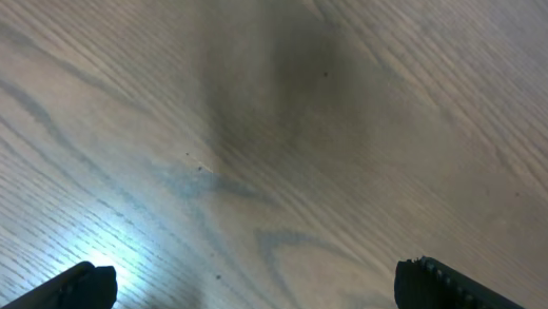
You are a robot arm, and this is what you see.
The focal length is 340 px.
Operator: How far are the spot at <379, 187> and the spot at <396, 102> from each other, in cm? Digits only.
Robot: 9.0
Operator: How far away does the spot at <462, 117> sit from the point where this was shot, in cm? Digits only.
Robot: 38.1
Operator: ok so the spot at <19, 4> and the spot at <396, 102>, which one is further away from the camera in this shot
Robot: spot at <396, 102>
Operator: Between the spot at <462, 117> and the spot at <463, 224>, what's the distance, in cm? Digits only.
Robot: 11.4
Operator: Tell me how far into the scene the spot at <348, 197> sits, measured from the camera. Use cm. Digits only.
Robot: 33.9
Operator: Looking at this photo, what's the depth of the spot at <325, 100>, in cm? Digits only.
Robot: 34.3
